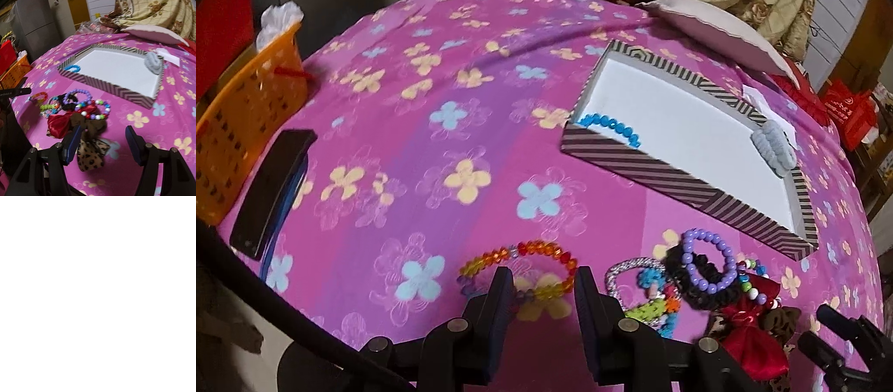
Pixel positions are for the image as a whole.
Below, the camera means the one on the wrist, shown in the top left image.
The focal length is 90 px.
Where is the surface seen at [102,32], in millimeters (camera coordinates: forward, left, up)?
(789, -37, 685)

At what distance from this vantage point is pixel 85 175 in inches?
4.73

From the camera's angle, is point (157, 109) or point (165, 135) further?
point (157, 109)

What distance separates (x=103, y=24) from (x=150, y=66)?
86.4cm

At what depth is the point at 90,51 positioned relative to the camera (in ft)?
1.358

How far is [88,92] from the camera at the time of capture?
241 millimetres

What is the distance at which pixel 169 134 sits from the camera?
13.2cm

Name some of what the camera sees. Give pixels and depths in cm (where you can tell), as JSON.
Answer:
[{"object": "purple bead bracelet", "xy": [78, 96]}, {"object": "grey scrunchie", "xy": [153, 63], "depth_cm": 22.2}, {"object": "orange basket", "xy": [14, 72]}, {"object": "multicolour bead bracelet", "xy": [97, 111]}, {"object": "leopard bow", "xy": [90, 157], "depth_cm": 12.3}, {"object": "blue bead bracelet", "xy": [72, 68]}]

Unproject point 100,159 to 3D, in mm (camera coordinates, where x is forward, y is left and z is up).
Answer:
(126, -3, -98)

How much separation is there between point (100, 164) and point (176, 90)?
0.264 m

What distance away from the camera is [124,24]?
2.165 feet

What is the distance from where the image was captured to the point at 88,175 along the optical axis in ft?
0.395

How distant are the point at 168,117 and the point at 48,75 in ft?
1.475

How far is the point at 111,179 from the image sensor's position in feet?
0.359

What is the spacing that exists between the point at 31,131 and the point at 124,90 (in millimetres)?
266

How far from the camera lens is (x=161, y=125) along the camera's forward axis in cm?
15.0

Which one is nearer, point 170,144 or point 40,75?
point 170,144
